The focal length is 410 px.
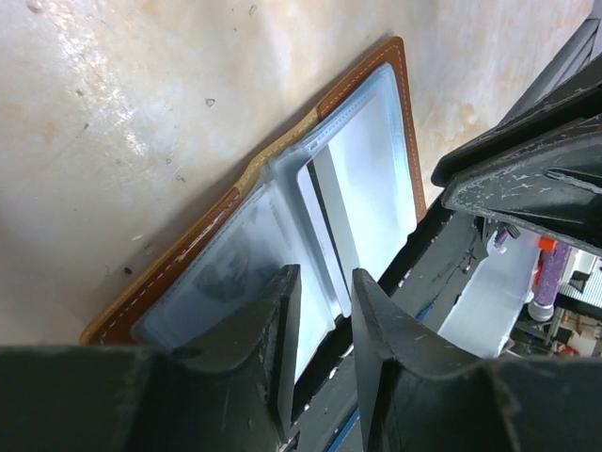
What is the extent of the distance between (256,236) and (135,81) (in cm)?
5.8

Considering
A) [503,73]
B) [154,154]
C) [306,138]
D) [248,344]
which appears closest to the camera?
[248,344]

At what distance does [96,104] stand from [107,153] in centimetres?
1.1

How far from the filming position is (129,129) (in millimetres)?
99

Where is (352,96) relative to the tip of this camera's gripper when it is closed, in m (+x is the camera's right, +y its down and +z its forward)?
(0.011, -0.068, 0.002)

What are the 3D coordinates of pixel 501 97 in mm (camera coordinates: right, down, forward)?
(160, -102, 313)

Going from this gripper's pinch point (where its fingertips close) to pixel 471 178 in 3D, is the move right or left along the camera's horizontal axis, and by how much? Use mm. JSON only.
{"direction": "right", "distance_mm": 52}

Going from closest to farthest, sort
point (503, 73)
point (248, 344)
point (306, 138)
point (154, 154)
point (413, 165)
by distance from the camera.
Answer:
point (248, 344) → point (154, 154) → point (306, 138) → point (413, 165) → point (503, 73)

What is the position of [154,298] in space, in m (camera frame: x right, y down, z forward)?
(-0.041, 0.020, 0.116)

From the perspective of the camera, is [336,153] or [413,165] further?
[413,165]

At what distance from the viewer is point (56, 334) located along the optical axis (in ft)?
0.334

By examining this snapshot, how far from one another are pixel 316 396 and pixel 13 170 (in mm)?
186

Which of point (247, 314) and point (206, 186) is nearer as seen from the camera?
point (247, 314)

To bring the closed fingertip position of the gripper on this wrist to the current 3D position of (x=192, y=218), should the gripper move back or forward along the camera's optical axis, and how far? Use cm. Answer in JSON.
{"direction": "back", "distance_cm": 2.7}

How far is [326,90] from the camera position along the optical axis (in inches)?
5.89

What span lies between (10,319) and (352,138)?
11.8cm

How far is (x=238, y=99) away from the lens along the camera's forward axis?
0.121 meters

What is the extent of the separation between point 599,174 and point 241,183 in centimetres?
12.8

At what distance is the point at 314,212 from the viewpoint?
14.9 cm

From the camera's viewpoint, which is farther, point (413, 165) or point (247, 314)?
point (413, 165)

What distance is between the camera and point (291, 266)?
0.143 meters

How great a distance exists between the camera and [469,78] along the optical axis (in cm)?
25.1

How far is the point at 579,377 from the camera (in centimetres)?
3.1

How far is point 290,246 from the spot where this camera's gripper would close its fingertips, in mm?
17

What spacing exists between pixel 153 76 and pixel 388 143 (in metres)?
0.107

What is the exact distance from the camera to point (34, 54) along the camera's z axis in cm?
8.1

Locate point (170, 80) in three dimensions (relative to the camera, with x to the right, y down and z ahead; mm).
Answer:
(-32, -36, 103)
